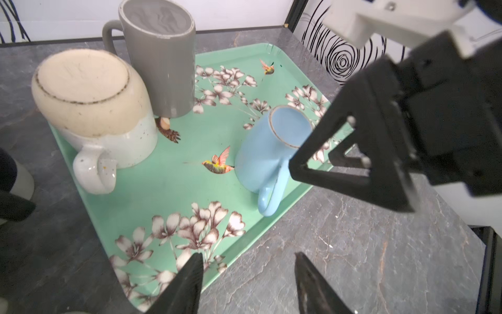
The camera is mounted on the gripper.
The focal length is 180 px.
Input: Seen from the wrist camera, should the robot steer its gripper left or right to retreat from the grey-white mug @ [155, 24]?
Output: right
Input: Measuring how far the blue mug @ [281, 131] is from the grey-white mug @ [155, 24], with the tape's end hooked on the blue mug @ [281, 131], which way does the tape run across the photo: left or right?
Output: left
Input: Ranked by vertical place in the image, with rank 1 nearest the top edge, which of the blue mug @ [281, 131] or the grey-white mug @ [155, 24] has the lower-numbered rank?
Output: the grey-white mug
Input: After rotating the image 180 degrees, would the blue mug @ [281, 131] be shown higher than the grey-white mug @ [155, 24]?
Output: yes
